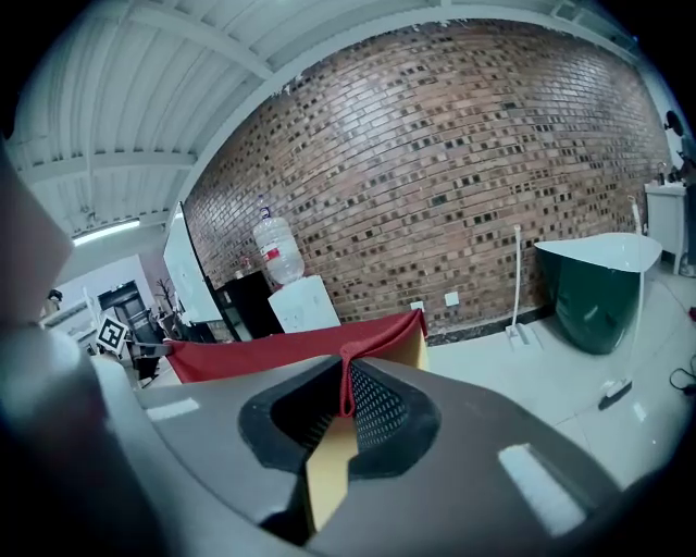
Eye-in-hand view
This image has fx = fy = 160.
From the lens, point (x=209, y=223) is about 1.602 metres away.
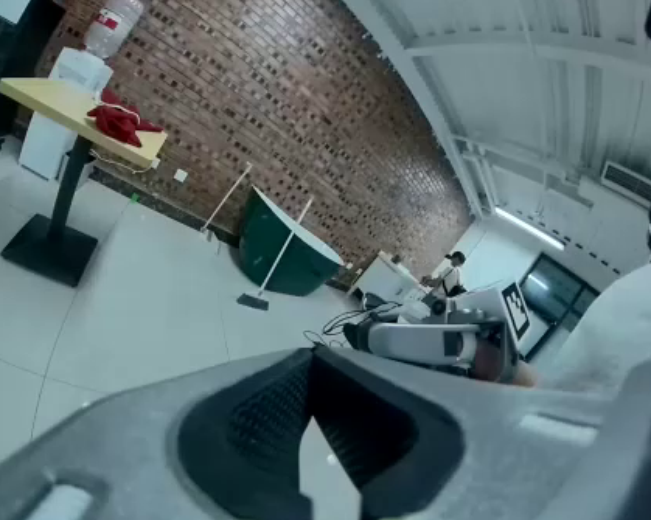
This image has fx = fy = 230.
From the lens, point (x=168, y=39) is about 1.044 metres away.
